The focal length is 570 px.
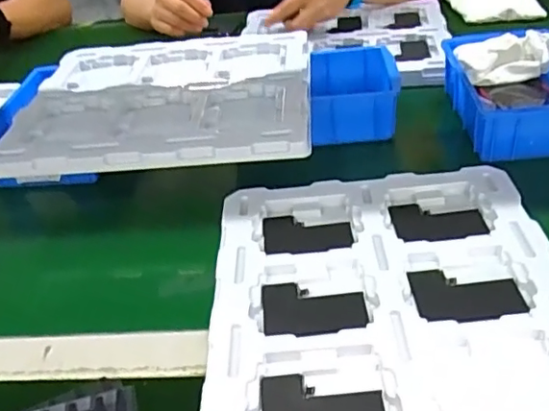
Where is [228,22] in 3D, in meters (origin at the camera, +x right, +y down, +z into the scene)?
(-0.080, -0.318, 0.999)

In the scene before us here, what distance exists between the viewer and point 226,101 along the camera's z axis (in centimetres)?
61.0

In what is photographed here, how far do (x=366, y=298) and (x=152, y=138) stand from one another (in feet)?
0.86

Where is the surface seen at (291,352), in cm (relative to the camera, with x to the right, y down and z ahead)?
(1.2, 10.5, 40.7)

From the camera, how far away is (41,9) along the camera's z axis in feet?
3.43

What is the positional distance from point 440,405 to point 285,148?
0.26 meters

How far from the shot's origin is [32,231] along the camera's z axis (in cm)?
65.2

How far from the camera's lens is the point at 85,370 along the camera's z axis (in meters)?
0.43

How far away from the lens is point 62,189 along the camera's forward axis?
0.66 meters

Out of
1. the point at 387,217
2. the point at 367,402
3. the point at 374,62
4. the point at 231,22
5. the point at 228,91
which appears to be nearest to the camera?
the point at 367,402

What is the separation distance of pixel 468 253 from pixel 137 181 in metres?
0.41

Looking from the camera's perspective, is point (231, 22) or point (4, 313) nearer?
point (4, 313)

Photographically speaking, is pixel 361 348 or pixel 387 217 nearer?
pixel 361 348

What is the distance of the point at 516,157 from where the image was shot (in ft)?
1.89

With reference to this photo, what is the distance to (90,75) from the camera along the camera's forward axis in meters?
0.71

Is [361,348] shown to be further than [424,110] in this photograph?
No

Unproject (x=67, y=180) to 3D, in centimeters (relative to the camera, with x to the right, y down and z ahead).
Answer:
(-22.7, -2.8, 63.8)

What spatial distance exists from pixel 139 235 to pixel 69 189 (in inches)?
4.04

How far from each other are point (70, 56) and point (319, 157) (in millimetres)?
344

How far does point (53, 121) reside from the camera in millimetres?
624

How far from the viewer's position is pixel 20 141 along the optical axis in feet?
1.92

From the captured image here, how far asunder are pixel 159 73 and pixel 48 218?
0.21m

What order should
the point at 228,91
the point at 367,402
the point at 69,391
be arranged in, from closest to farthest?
the point at 367,402, the point at 69,391, the point at 228,91
